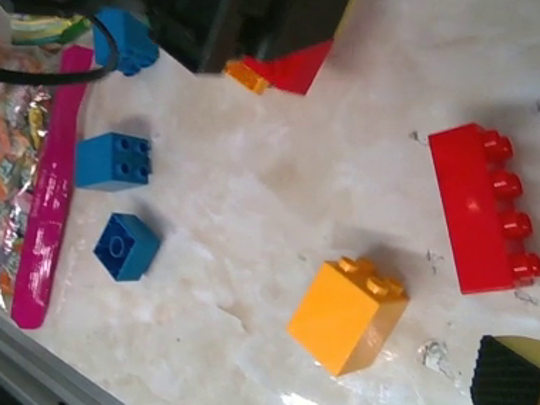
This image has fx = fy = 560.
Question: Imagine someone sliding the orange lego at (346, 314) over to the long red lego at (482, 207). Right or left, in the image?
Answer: Right

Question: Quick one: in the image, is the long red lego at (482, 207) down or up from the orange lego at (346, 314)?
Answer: Up

